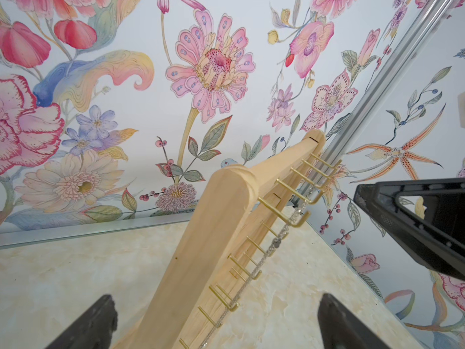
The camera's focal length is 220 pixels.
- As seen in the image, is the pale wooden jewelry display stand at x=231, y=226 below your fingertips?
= no
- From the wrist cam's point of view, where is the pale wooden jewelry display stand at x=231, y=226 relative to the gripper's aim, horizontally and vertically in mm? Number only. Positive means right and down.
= (7, -15)
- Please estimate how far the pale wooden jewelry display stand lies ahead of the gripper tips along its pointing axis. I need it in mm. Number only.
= 32
